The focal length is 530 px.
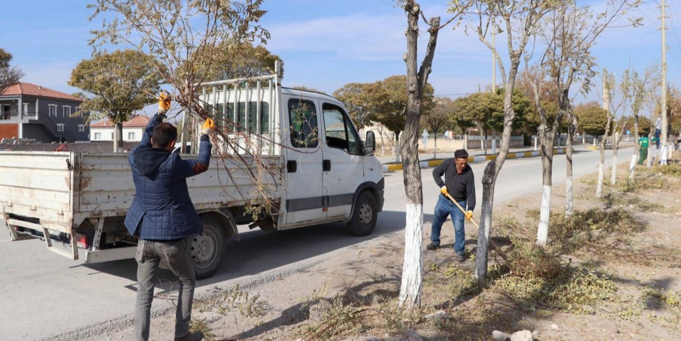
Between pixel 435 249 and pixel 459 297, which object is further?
pixel 435 249

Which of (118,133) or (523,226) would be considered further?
(118,133)

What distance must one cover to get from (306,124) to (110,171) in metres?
2.96

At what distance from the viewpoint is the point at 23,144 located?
73.9 ft

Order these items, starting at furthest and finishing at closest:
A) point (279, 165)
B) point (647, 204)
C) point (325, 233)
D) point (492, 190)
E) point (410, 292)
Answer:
1. point (647, 204)
2. point (325, 233)
3. point (279, 165)
4. point (492, 190)
5. point (410, 292)

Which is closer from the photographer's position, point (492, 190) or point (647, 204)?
point (492, 190)

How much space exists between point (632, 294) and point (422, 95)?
309cm

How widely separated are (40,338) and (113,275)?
6.04 feet

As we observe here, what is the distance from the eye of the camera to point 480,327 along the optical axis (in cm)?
446

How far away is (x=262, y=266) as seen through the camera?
6.74 metres

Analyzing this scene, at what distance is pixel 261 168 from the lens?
5594mm

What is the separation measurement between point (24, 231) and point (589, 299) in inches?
236

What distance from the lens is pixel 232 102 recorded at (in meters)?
7.43

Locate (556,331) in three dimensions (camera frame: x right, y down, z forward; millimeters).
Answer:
(1811, 1348, 4438)

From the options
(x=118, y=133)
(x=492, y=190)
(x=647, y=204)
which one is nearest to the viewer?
(x=492, y=190)

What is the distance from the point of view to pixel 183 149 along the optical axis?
666 cm

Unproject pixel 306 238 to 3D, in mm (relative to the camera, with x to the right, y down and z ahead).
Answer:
(-549, 1093, 8469)

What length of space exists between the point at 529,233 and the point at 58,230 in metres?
6.83

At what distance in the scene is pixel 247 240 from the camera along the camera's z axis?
8.29 m

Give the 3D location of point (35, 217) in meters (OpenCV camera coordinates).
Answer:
(-3.14, 0.48, 5.45)

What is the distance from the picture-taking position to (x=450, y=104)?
4241 cm

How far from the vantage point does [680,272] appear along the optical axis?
6391 mm

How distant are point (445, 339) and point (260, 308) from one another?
5.86 feet
